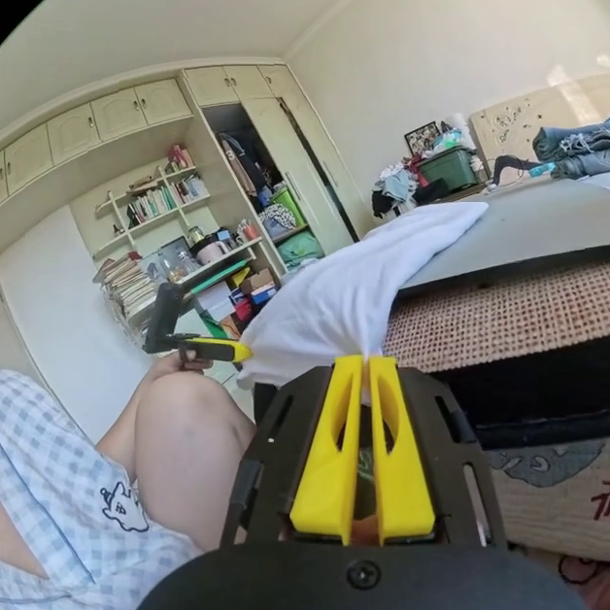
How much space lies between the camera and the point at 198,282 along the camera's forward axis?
6.243 feet

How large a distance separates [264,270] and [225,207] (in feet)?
2.188

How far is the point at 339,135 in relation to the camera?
2462mm

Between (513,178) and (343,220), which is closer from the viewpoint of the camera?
(513,178)

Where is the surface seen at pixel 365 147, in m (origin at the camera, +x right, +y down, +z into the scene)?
(0.490, -1.492, 2.348)

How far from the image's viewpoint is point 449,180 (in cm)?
168.4

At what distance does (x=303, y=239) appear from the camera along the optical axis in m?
2.267

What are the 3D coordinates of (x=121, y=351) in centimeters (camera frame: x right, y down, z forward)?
(-137.5, 26.8, 181.9)

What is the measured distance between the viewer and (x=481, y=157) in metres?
1.612

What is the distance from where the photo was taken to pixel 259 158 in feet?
7.473

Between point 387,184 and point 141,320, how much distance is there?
188.5 centimetres

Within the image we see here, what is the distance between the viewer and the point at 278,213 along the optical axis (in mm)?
2189

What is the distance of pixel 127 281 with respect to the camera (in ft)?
5.144

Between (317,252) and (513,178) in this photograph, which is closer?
(513,178)

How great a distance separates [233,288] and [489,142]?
222.0 centimetres

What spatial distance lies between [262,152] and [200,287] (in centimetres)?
128.6

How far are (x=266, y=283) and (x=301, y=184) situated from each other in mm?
920

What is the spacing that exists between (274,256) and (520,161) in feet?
5.654

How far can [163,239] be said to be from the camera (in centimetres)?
213.0

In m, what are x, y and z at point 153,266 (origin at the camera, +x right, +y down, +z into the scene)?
(-1.014, -0.287, 1.742)
